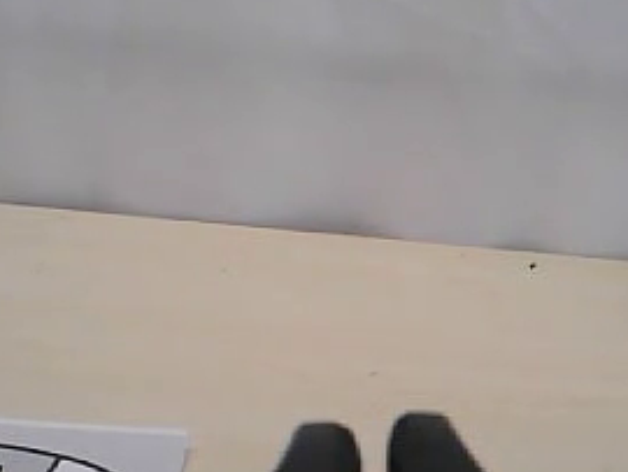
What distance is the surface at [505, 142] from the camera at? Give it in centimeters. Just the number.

69.8

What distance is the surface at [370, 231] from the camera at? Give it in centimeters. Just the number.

73.1

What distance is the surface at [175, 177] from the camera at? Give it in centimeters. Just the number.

72.4

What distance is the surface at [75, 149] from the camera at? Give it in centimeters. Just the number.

72.0

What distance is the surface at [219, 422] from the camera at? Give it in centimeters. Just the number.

52.6

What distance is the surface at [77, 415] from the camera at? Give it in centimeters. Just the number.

52.4

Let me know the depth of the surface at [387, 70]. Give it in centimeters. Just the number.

68.4

